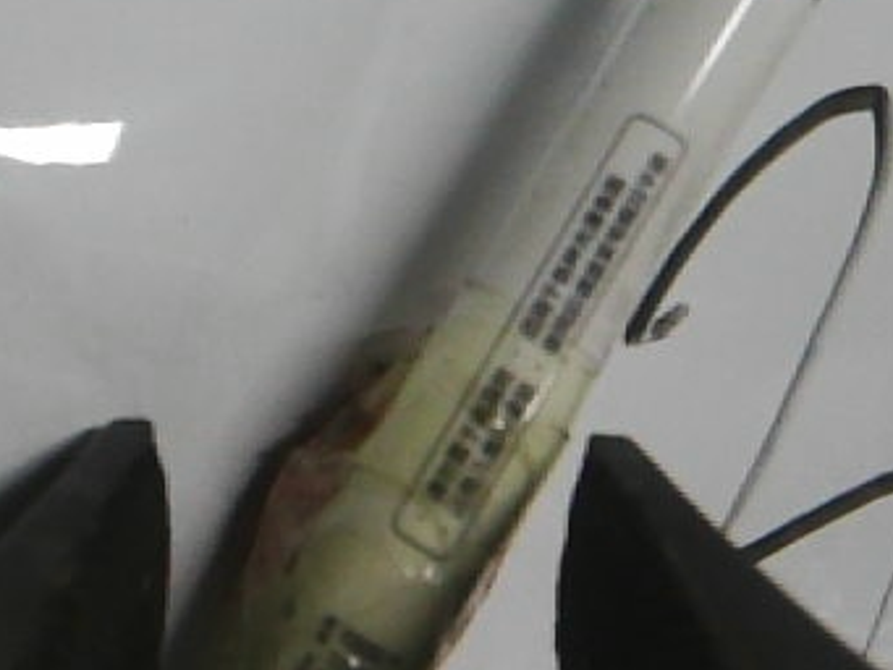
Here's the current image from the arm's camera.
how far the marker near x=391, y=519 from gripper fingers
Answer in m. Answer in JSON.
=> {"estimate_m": 0.009}
